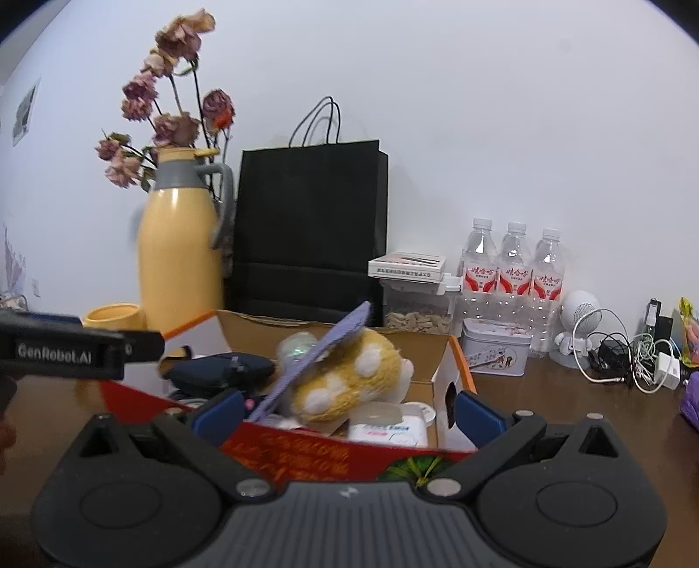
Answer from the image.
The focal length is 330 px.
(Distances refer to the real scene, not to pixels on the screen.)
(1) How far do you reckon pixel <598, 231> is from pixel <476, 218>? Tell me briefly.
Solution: Looks like 254 millimeters.
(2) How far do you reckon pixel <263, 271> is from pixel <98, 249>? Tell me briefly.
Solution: Looks like 716 millimeters.
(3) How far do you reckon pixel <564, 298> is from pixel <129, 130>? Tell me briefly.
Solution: Looks like 1133 millimeters.
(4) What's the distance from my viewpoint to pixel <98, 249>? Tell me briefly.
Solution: Around 785 millimeters.
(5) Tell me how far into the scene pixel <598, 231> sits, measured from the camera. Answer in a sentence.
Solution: Its depth is about 456 millimeters.
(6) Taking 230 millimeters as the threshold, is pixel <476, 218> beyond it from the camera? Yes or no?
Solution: yes
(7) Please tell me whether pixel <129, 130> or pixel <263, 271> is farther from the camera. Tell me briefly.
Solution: Probably pixel <129, 130>.
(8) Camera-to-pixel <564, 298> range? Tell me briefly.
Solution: 478 millimeters from the camera.
